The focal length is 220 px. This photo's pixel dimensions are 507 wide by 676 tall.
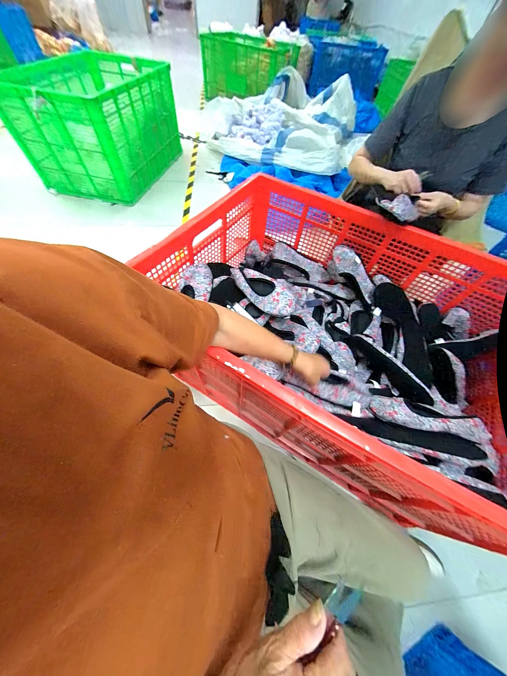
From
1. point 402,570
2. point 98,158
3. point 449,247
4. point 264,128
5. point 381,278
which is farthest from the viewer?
point 264,128

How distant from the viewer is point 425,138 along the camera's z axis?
0.867 m

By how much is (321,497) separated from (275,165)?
2.356m

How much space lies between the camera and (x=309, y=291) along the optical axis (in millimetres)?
886

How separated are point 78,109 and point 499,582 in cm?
270.3

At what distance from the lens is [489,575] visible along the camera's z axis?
75.3 cm

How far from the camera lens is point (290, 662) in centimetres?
18.2

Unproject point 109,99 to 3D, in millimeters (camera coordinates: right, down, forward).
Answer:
(-808, -1334, 1243)

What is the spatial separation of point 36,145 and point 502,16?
2076mm

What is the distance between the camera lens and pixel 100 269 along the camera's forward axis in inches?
6.87

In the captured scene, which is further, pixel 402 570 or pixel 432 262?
pixel 432 262

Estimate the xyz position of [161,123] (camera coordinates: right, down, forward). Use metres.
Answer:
(-0.697, -1.616, 1.675)

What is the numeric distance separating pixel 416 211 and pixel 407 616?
1.336m

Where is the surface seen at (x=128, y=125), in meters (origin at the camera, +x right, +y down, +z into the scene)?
(-0.758, -1.295, 1.351)

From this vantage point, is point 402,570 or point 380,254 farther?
point 380,254

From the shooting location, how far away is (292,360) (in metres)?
0.447

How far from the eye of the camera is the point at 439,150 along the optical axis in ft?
2.905

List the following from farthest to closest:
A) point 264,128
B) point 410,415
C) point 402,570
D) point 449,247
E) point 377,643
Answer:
point 264,128 > point 449,247 > point 410,415 > point 377,643 > point 402,570

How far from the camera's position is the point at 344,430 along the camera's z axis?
362 millimetres

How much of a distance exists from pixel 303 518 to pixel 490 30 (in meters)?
1.353

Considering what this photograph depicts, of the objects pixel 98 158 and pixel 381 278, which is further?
pixel 98 158

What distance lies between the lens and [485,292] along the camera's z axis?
2.398 feet

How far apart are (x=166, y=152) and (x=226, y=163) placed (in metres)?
0.536
